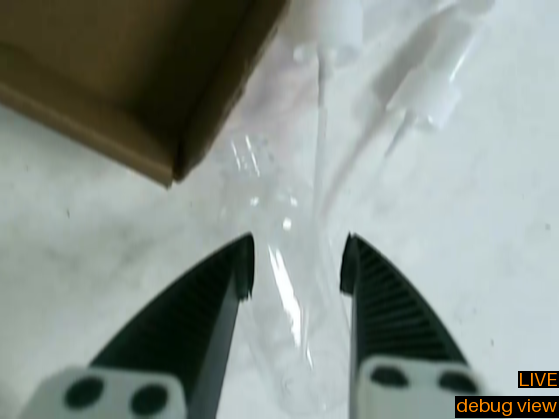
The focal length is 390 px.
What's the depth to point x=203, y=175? About 6.5 in
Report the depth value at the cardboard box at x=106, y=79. About 5.8 in
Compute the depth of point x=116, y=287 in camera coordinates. About 6.7 in
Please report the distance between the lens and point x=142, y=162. About 4.3 in
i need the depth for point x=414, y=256 About 7.2 in
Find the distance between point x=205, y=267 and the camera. About 4.7 in
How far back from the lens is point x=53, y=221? About 6.2 in
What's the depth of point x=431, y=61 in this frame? About 6.6 in
